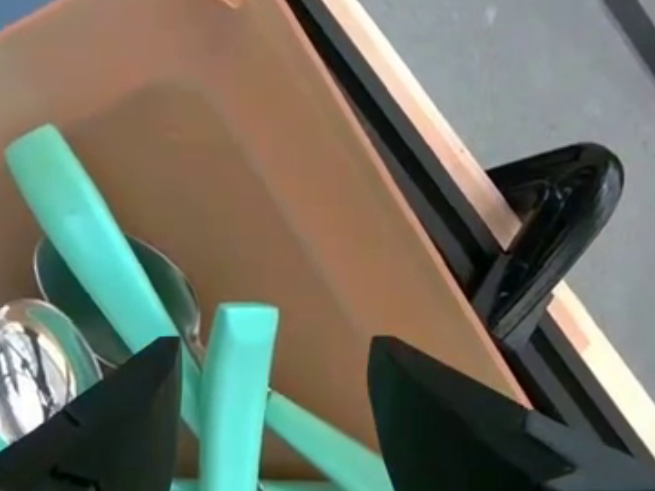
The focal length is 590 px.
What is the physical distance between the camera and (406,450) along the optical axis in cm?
9.2

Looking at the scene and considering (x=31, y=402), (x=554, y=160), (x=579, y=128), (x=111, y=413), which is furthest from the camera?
(x=579, y=128)

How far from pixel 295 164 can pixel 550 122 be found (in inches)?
48.78

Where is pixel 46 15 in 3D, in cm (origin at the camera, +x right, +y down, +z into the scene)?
(-6.4, -5.2, 12.7)

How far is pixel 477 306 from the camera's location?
210 mm

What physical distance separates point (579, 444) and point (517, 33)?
4.499ft

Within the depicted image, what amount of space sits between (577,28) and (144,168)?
1380 millimetres

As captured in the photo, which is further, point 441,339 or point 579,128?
point 579,128

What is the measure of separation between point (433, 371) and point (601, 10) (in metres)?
1.511

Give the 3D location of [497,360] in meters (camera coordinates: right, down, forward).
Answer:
(0.042, 0.029, 0.157)

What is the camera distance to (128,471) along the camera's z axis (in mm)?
63

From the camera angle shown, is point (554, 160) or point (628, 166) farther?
point (628, 166)

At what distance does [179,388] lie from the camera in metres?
0.092

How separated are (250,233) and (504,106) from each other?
1.178 metres

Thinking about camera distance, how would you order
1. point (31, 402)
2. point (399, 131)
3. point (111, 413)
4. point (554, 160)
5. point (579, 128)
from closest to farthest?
point (111, 413) → point (31, 402) → point (399, 131) → point (554, 160) → point (579, 128)

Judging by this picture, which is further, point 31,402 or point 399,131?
point 399,131

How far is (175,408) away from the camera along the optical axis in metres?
0.089

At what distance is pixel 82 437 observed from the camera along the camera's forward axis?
0.063 meters

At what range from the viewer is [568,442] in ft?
0.237

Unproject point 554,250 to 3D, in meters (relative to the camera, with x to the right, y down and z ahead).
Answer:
(0.073, 0.002, 0.207)

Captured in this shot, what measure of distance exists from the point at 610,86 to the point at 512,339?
1.337 meters

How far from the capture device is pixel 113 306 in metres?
0.167

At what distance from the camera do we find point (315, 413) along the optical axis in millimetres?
205
